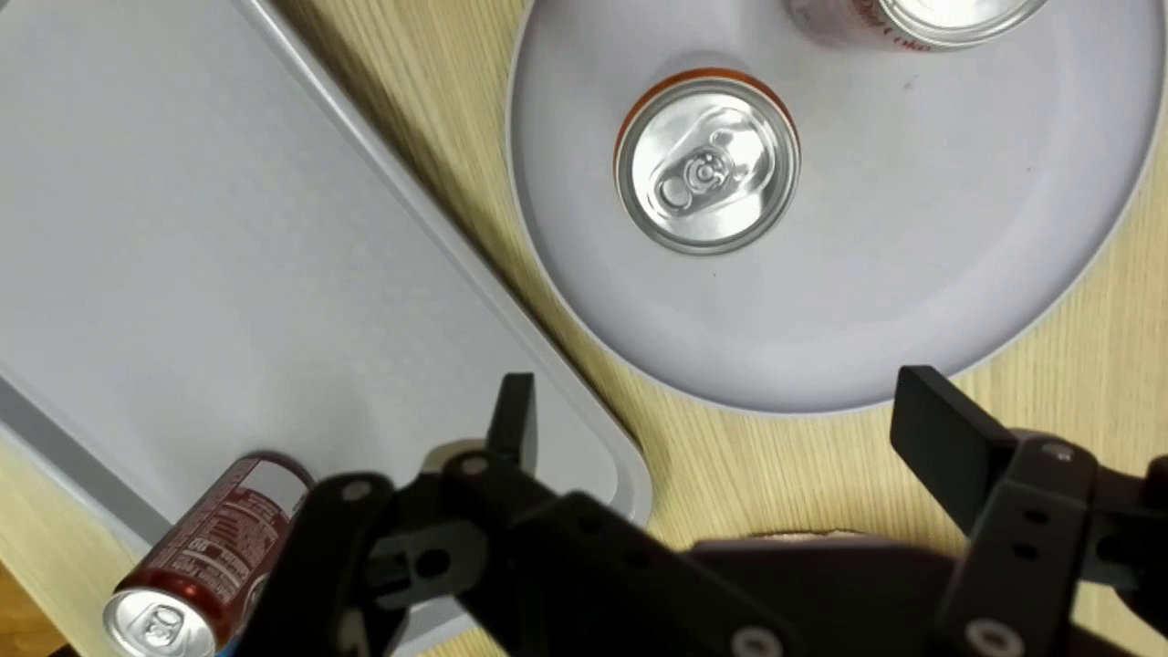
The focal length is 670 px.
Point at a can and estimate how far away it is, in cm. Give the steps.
Position in the image: (707, 138)
Edge pixels: (706, 67), (706, 254)
Apparent size = 254 - 67 = 187 px
Real size ≈ 5.5 cm
Depth = focal length * real size / apparent size = 670 * 5.5 / 187 = 19.7 cm
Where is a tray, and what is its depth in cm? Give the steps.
Position in the image: (979, 144)
Edge pixels: (517, 207), (1126, 207)
Apparent size = 1126 - 517 = 609 px
Real size ≈ 26.1 cm
Depth = focal length * real size / apparent size = 670 * 26.1 / 609 = 28.7 cm
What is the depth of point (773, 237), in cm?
31.2
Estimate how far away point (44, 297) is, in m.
0.36
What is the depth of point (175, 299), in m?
0.35
